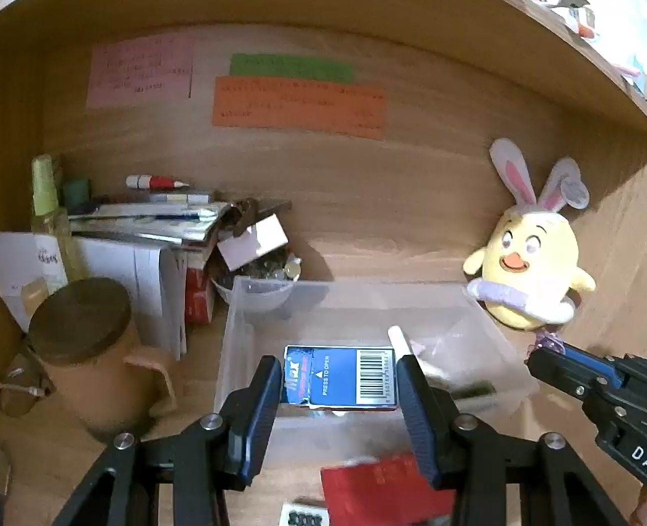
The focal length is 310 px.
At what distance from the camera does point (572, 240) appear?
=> approximately 322 millimeters
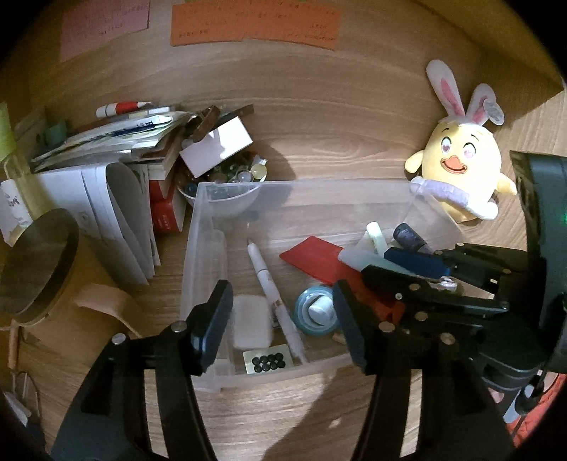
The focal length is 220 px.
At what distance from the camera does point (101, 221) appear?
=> approximately 124 millimeters
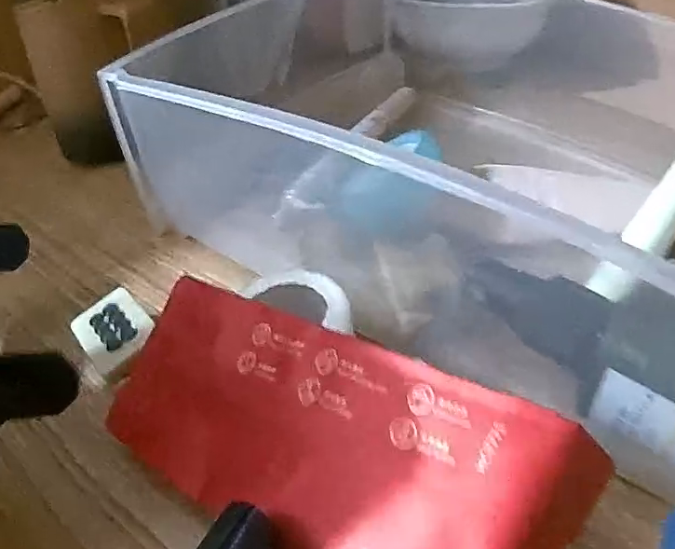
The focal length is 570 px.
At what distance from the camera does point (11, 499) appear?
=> approximately 158 millimeters
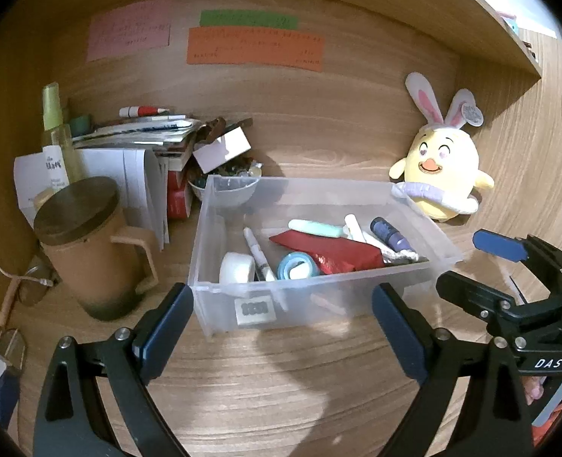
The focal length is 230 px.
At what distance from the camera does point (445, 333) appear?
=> approximately 64 millimeters
